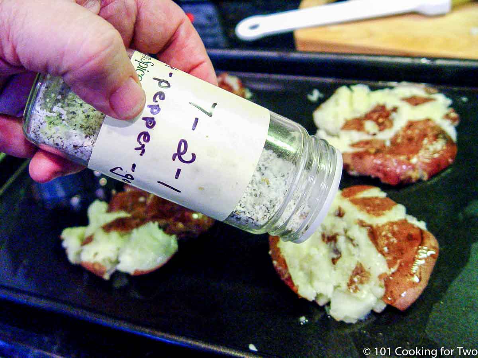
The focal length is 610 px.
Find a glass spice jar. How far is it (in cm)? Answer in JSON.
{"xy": [269, 179], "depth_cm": 20.3}
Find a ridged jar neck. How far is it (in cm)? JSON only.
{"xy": [310, 191], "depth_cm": 21.2}
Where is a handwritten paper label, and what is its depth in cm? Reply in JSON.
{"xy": [184, 141], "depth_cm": 19.4}
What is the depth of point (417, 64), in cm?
31.2
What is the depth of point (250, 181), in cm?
20.1
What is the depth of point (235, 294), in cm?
26.3
